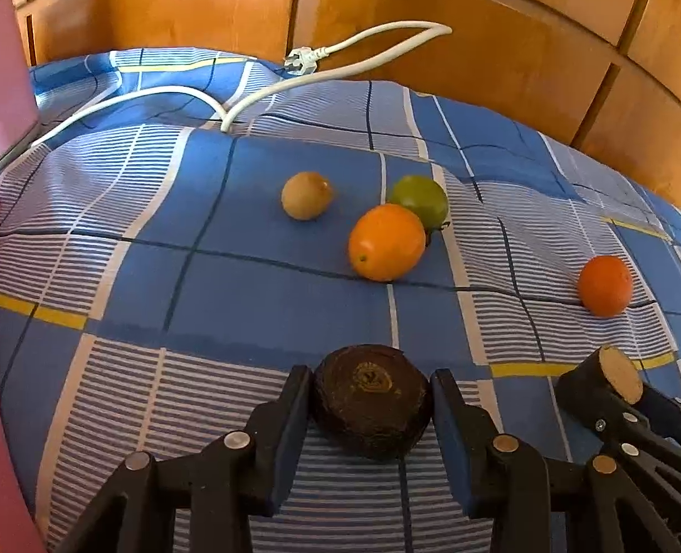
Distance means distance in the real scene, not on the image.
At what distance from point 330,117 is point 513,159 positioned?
0.166 meters

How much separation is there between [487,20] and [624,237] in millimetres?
270

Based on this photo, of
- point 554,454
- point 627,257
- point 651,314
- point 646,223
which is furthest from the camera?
point 646,223

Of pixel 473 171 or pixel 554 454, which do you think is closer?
pixel 554 454

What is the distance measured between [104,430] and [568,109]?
20.83 inches

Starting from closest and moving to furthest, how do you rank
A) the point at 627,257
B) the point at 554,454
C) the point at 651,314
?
the point at 554,454
the point at 651,314
the point at 627,257

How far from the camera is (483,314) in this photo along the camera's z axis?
158mm

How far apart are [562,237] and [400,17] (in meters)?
0.272

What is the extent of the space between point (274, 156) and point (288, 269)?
3.45 inches

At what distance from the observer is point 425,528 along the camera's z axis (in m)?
0.089

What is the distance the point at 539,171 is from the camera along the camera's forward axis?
26.6 cm

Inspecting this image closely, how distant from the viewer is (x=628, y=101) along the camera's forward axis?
11.82 inches

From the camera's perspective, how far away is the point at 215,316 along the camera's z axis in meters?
0.133

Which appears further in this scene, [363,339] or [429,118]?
[429,118]

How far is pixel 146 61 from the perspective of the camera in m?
0.275

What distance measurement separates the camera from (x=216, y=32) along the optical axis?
28.3 cm

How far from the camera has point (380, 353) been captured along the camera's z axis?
4.46 inches

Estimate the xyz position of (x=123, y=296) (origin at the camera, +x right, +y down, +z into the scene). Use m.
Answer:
(-0.096, 0.008, 0.129)

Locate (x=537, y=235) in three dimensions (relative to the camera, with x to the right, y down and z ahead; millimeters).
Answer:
(136, -30, 208)

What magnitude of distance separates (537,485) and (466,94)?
0.399m

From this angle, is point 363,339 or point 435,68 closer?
point 363,339

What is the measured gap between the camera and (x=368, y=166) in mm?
212

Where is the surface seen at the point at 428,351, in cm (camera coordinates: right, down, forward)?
(3.7, 3.2, 14.0)
